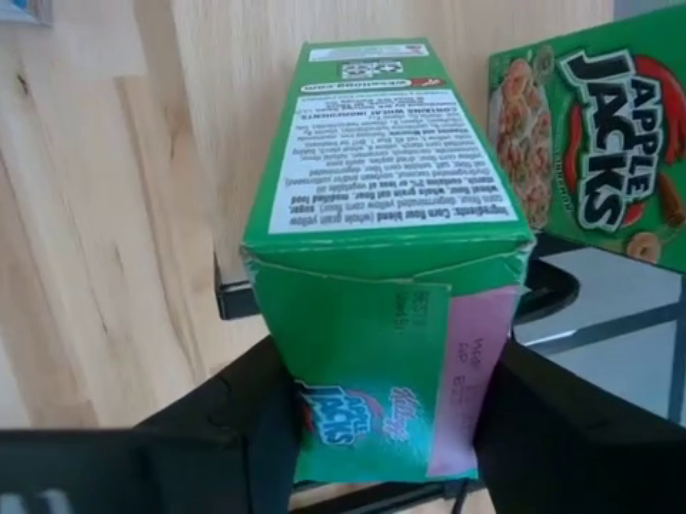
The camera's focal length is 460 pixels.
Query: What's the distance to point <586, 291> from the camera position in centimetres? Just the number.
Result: 154
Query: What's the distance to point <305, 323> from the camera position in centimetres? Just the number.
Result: 7
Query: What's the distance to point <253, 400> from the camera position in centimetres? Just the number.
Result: 7
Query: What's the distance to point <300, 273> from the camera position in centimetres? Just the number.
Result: 7
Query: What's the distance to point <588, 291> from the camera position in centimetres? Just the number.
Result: 154
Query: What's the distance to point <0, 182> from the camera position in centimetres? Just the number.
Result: 29
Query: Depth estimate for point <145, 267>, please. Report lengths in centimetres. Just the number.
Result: 33
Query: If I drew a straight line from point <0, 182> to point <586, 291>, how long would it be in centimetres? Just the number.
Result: 163
